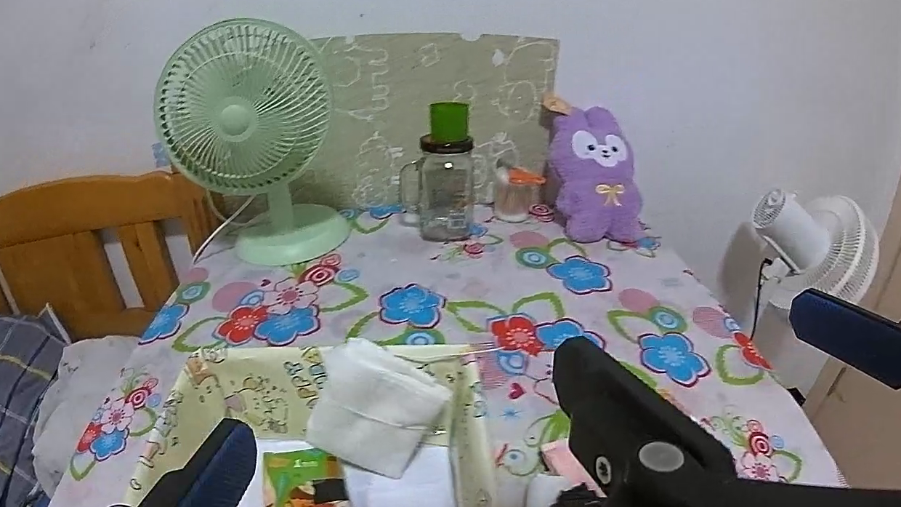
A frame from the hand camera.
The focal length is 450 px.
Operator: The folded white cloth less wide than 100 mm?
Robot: yep
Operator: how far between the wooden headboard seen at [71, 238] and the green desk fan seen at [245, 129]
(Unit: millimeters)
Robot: about 585 mm
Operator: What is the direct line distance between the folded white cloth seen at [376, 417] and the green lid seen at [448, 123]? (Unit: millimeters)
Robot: about 411 mm
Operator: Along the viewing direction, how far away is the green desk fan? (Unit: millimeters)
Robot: about 432 mm
